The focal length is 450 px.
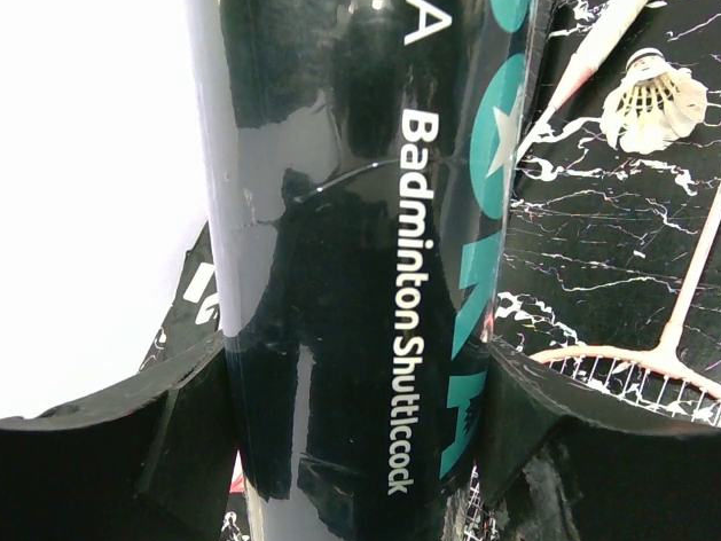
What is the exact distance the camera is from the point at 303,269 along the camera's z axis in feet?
0.268

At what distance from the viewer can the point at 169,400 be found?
0.086 metres

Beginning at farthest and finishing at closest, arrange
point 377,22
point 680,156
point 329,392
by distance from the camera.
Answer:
point 680,156
point 329,392
point 377,22

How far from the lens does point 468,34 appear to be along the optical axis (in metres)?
0.069

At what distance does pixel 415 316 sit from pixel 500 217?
0.026m

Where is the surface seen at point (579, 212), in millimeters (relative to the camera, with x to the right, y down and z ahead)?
(175, -46, 356)

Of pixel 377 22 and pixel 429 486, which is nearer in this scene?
pixel 377 22

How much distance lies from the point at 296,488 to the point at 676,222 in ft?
1.069

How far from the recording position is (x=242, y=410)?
10.3cm

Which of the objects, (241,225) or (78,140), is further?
(78,140)

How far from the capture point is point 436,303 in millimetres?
85

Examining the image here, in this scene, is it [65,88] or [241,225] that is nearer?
[241,225]

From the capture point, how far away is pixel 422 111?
0.235ft

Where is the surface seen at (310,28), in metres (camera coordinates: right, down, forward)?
(-0.008, -0.037, 0.067)

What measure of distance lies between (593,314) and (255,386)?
0.293 meters

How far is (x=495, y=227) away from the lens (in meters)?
0.088

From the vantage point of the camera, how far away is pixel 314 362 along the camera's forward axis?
0.087 m

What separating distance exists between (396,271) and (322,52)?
38mm

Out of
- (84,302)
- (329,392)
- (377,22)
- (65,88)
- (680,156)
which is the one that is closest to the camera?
(377,22)

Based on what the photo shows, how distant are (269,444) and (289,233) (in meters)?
0.050

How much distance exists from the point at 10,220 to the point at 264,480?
1.977 feet

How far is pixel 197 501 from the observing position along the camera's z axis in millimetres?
101

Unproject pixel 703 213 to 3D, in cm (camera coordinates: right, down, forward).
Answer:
(23.4, -3.9, 30.2)
